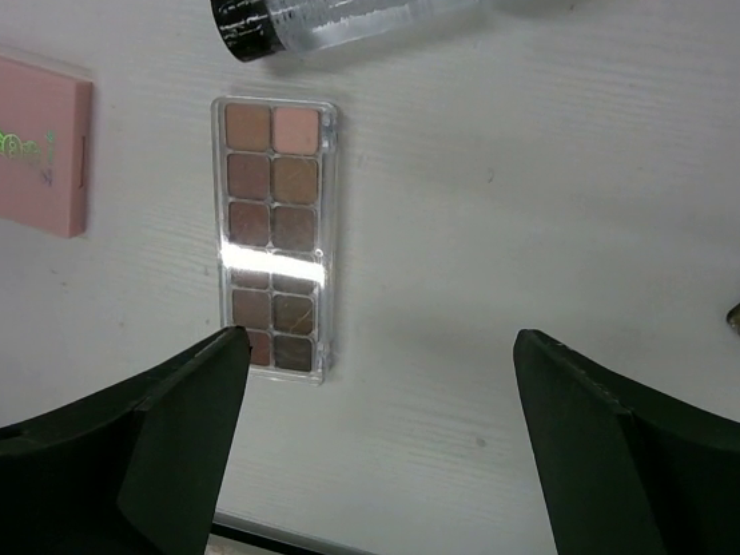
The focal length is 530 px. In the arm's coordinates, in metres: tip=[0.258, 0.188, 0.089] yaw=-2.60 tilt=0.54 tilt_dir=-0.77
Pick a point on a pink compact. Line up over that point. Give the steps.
Pink compact: pixel (28, 111)
Spot straight below the gripper: (412, 250)
Error right in the image ≈ -0.169 m
Error up in the image ≈ 0.059 m
Image right, in the arm's axes = (cos(yaw), sin(yaw)) = (cos(-2.60), sin(-2.60)) = (-0.857, -0.516)
Image up, in the arm's axes = (-sin(yaw), cos(yaw)) = (0.516, -0.857)
Move = error right * image right + error up * image up = -0.169 * (-0.857, -0.516) + 0.059 * (0.516, -0.857) = (0.175, 0.037) m
Goal = tip + move = (0.258, 0.188) + (0.175, 0.037) = (0.433, 0.225) m
Length of the move = sqrt(0.175^2 + 0.037^2) = 0.179 m
Lined up before the move (within 0.02 m)? 0.179 >= 0.02, so no
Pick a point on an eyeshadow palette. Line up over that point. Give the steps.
Eyeshadow palette: pixel (274, 145)
Spot straight below the gripper: (412, 250)
Error right in the image ≈ -0.058 m
Error up in the image ≈ 0.044 m
Image right, in the arm's axes = (cos(yaw), sin(yaw)) = (cos(-2.60), sin(-2.60)) = (-0.857, -0.516)
Image up, in the arm's axes = (-sin(yaw), cos(yaw)) = (0.516, -0.857)
Move = error right * image right + error up * image up = -0.058 * (-0.857, -0.516) + 0.044 * (0.516, -0.857) = (0.072, -0.008) m
Goal = tip + move = (0.258, 0.188) + (0.072, -0.008) = (0.330, 0.180) m
Length of the move = sqrt(0.072^2 + (-0.008)^2) = 0.072 m
Lined up before the move (within 0.02 m)? 0.072 >= 0.02, so no
